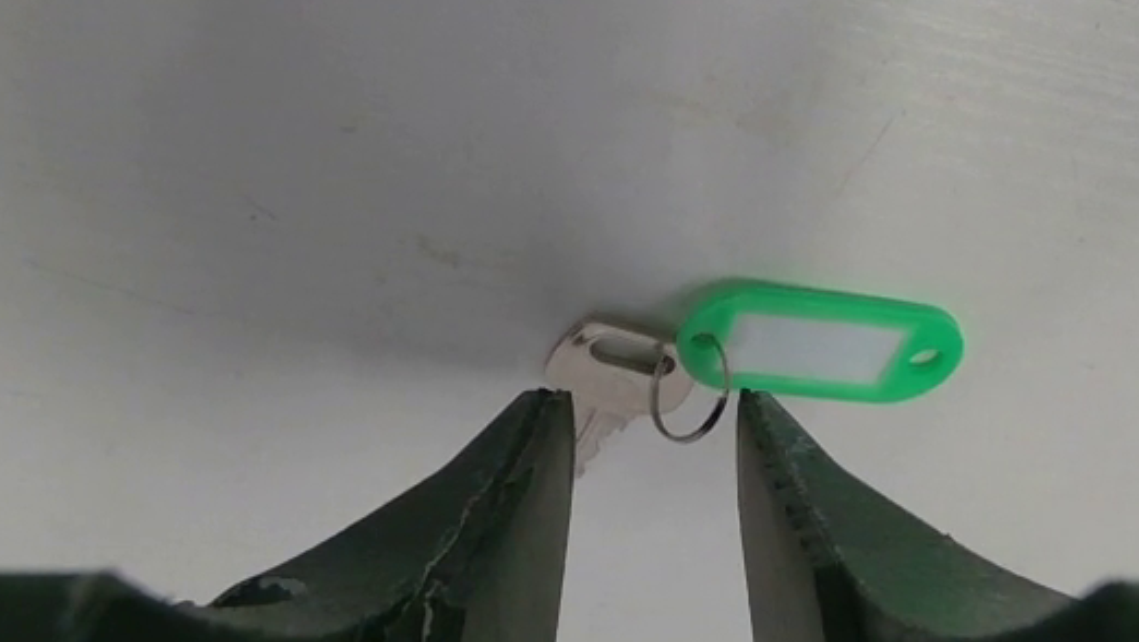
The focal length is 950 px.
> From the camera's spot, on which side of the green plastic tag located at x=821, y=343 should I tell someone to look for the silver key located at x=601, y=361, right or left?
Left
> If this shot were displayed mirrored, like a selfie preview, is the green plastic tag located at x=821, y=343 on the left or right of the silver key located at x=601, y=361?
Left
